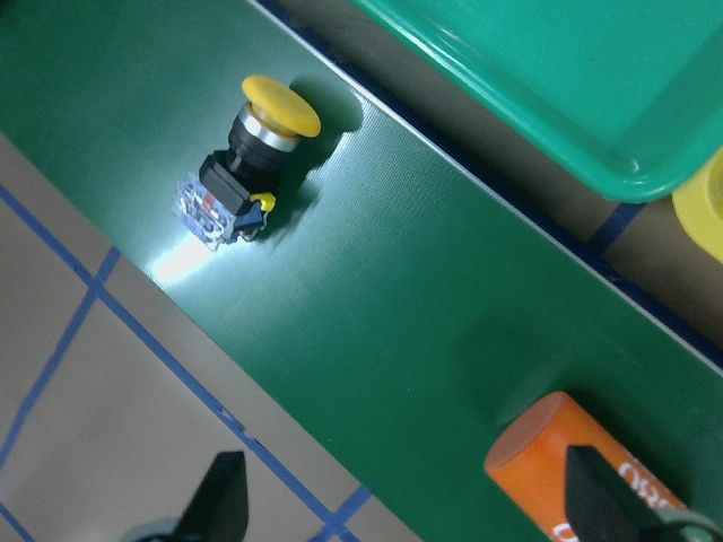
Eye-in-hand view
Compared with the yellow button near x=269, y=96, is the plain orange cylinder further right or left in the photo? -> Right.
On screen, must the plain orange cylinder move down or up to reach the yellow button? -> Up.
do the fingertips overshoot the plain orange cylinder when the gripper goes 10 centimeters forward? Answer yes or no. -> Yes.
